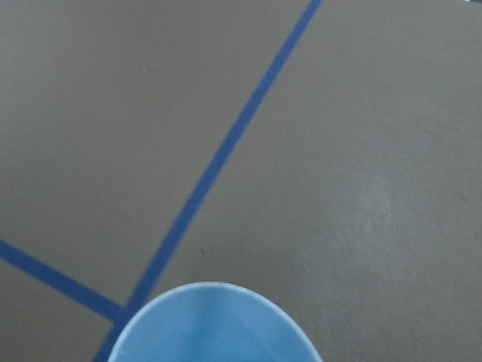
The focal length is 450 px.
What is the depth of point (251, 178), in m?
0.312
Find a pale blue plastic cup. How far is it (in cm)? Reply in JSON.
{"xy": [208, 337], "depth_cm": 17.3}
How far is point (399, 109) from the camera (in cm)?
34.1
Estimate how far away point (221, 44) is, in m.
0.409
